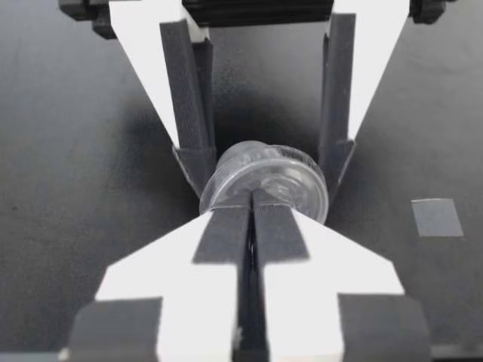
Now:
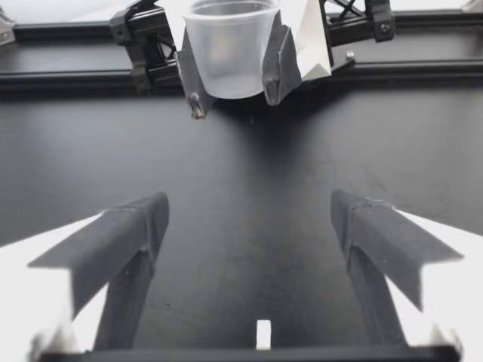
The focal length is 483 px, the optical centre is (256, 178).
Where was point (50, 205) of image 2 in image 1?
out of view
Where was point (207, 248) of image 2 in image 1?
[89, 107]
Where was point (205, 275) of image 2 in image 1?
[81, 154]
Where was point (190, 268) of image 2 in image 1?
[56, 140]
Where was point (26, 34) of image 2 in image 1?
out of view
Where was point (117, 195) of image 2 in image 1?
out of view
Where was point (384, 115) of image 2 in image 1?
out of view
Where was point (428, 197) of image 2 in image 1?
[448, 40]
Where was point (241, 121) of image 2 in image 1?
out of view
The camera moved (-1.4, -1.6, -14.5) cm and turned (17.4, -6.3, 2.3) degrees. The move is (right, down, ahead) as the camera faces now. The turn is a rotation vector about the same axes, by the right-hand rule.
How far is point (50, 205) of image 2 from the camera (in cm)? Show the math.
Match in image 1: out of view, so can't triangulate
Depth ≈ 42.1 cm
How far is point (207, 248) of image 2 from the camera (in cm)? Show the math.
Match in image 1: (89, 107)
Lens distortion: small
With the camera's turn undone = (89, 107) rotated by (-17.4, 6.3, -2.3) degrees = (147, 260)
Shift in x = 147 - 207 = -60 px
Pixels from centre = 147 - 256 = -109 px
Depth = (focal length × move right - pixels from centre × move ahead) / shift = (483 × (-1.4) - (-109) × (-14.5)) / (-60) = (-676.2 - 1580.5) / (-60) = -2256.7 / (-60) = 37.6 cm
